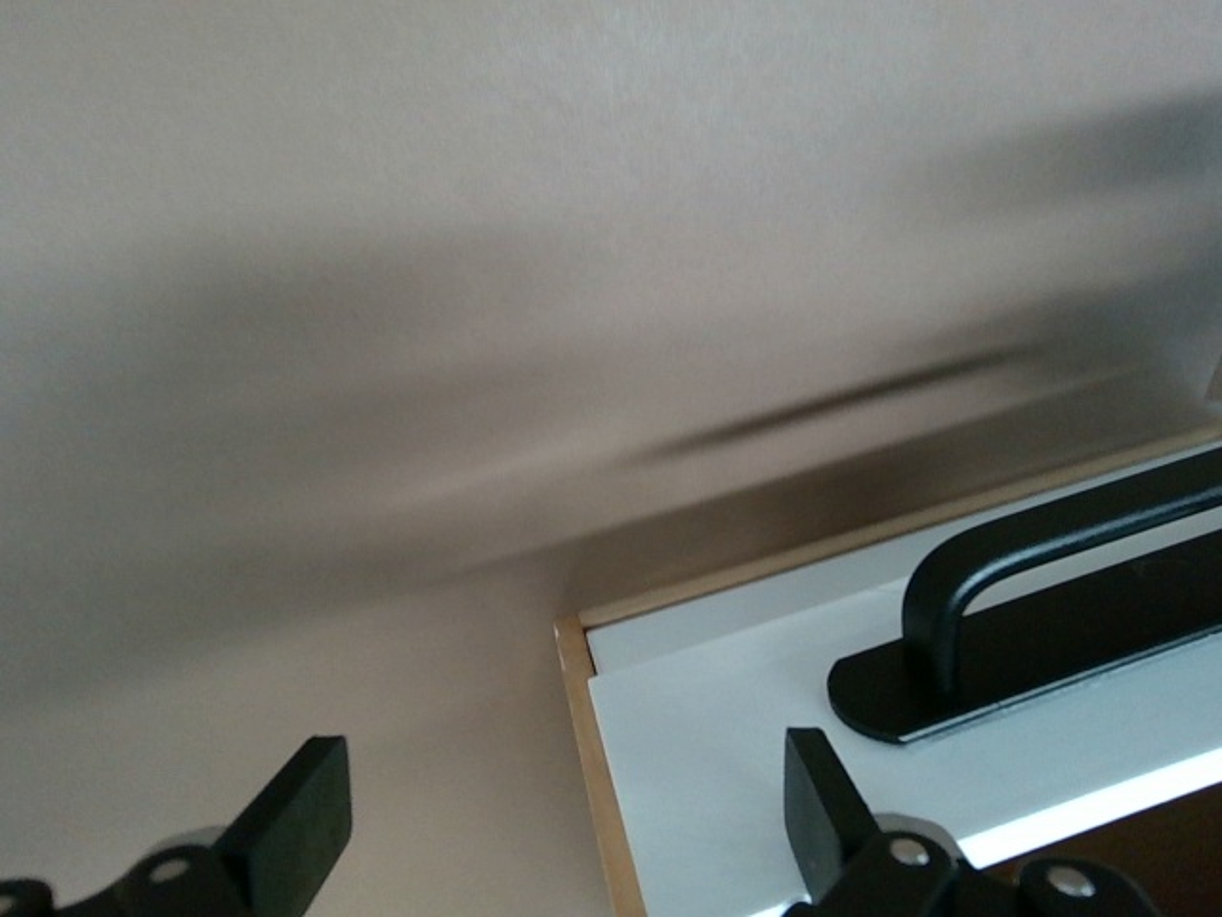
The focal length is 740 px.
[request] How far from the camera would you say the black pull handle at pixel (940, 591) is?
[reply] From where the picture was taken, the black pull handle at pixel (940, 591) is about 21.6 cm away.
